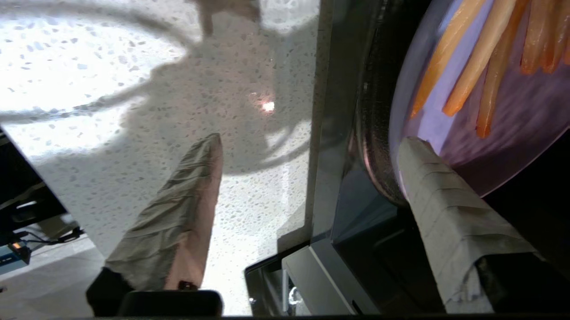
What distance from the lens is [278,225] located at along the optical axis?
30.3cm

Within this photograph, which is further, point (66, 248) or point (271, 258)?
point (66, 248)

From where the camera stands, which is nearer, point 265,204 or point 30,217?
point 265,204

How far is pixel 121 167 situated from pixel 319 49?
0.15 meters

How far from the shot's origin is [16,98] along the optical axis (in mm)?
142

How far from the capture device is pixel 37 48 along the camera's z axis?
0.14 meters

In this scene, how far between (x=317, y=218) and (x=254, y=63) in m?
0.14

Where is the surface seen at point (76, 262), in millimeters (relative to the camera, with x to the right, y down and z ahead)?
(-739, 352, 1024)

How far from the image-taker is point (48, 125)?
154 mm

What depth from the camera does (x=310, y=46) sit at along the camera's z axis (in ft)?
0.65

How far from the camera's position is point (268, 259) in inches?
12.99

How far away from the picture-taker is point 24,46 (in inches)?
5.22

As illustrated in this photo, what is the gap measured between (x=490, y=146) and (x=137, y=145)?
253 mm

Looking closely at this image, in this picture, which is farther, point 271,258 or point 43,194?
point 43,194

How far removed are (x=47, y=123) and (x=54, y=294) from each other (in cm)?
126.8

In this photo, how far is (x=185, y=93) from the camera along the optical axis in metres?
0.18

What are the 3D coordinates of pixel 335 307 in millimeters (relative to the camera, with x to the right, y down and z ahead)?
(42, 120, 240)

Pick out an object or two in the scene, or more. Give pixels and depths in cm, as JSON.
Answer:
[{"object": "plate", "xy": [512, 124], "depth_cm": 21.3}]
